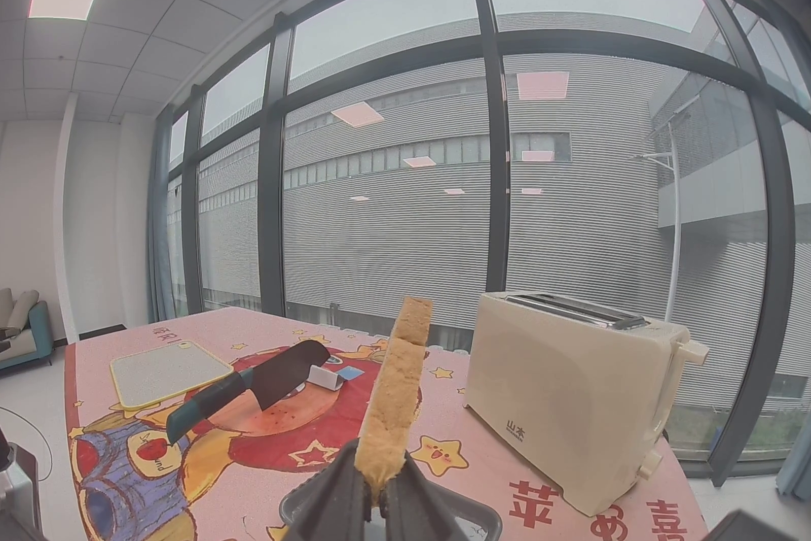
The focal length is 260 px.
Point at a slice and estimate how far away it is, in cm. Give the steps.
Position in the image: (395, 395)
Endpoints: (371, 393), (417, 405)
Size in the image = √((417 - 371)² + (405 - 393)²) = 48 px
Physical size ≈ 1.6 cm
Distance from the camera = focal length × physical size / size in the image = 260 × 1.6 / 48 = 8.7 cm
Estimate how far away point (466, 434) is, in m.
0.29
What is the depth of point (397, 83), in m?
1.18
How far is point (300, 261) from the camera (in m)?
1.76
